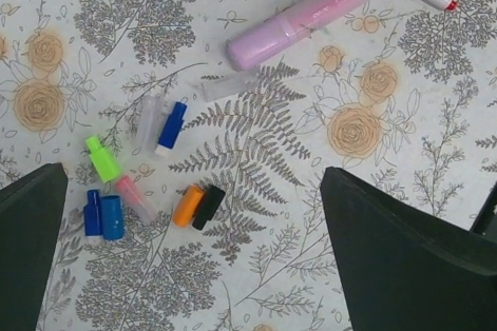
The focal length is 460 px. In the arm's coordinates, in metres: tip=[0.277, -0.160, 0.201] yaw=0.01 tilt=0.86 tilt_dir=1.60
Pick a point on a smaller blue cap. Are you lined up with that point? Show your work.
Smaller blue cap: at (175, 117)
Where the gripper would land, going straight down: (204, 138)
Error right in the picture ≈ -0.021 m
Error up in the picture ≈ 0.016 m
Picture right, in the arm's axes = (cos(yaw), sin(yaw)) = (cos(0.01), sin(0.01)) = (1.000, 0.010)
Picture up, in the arm's axes = (-sin(yaw), cos(yaw)) = (-0.010, 1.000)
Move = error right × picture right + error up × picture up = -0.021 × (1.000, 0.010) + 0.016 × (-0.010, 1.000) = (-0.021, 0.016) m
Goal = tip + move = (0.277, -0.160) + (-0.021, 0.016) = (0.256, -0.144) m
Distance to move = √((-0.021)² + 0.016²) = 0.026 m
Lined up (within 0.02 m)? 0.026 ≥ 0.02, so no
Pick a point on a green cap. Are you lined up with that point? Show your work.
Green cap: at (108, 169)
Where the gripper would land, going straight down: (204, 138)
Error right in the picture ≈ -0.070 m
Error up in the picture ≈ -0.022 m
Picture right, in the arm's axes = (cos(yaw), sin(yaw)) = (cos(0.01), sin(0.01)) = (1.000, 0.010)
Picture up, in the arm's axes = (-sin(yaw), cos(yaw)) = (-0.010, 1.000)
Move = error right × picture right + error up × picture up = -0.070 × (1.000, 0.010) + (-0.022) × (-0.010, 1.000) = (-0.070, -0.023) m
Goal = tip + move = (0.277, -0.160) + (-0.070, -0.023) = (0.207, -0.183) m
Distance to move = √((-0.070)² + (-0.023)²) = 0.074 m
Lined up (within 0.02 m)? 0.074 ≥ 0.02, so no
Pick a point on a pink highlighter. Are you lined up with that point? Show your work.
Pink highlighter: at (272, 37)
Where the gripper would land, going straight down: (204, 138)
Error right in the picture ≈ 0.048 m
Error up in the picture ≈ 0.073 m
Picture right, in the arm's axes = (cos(yaw), sin(yaw)) = (cos(0.01), sin(0.01)) = (1.000, 0.010)
Picture up, in the arm's axes = (-sin(yaw), cos(yaw)) = (-0.010, 1.000)
Move = error right × picture right + error up × picture up = 0.048 × (1.000, 0.010) + 0.073 × (-0.010, 1.000) = (0.047, 0.073) m
Goal = tip + move = (0.277, -0.160) + (0.047, 0.073) = (0.324, -0.087) m
Distance to move = √(0.047² + 0.073²) = 0.087 m
Lined up (within 0.02 m)? 0.087 ≥ 0.02, so no
